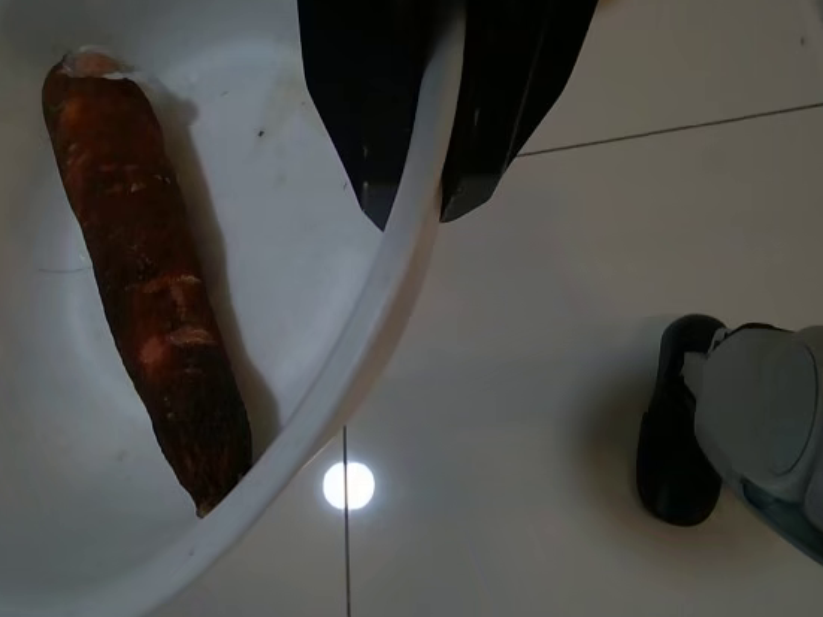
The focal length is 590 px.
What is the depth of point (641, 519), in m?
0.541
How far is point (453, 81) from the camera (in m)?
0.066
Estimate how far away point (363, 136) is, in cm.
7.5
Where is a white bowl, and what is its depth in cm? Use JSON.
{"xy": [41, 525], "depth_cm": 12.7}
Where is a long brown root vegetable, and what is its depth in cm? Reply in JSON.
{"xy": [117, 177], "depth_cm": 13.3}
